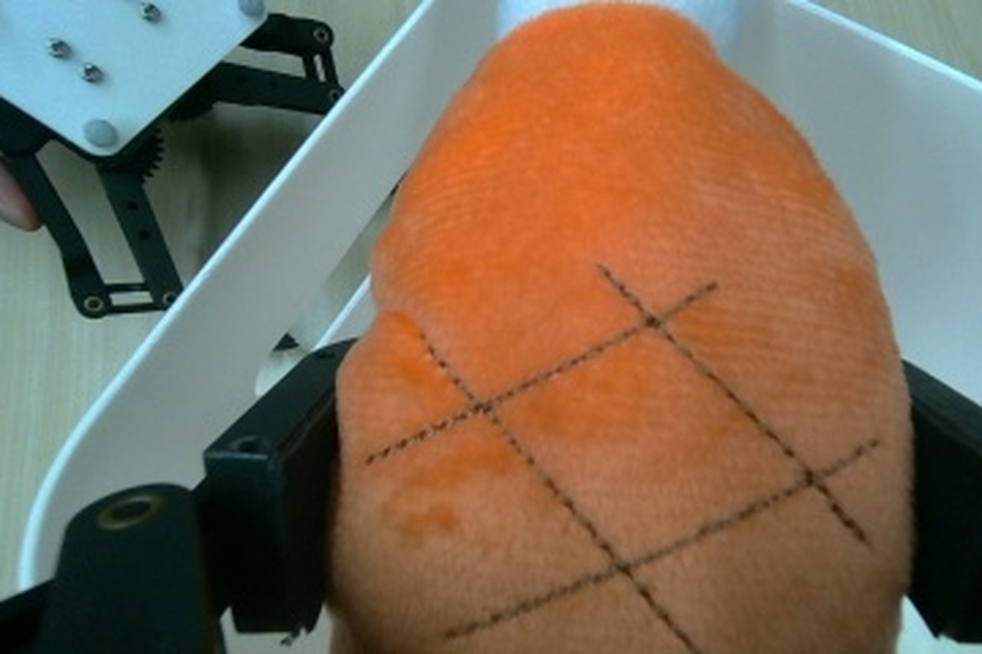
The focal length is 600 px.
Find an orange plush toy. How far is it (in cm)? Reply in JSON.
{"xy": [617, 355], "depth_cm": 5.6}
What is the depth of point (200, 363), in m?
0.13
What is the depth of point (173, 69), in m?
0.16
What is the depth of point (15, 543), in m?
0.23
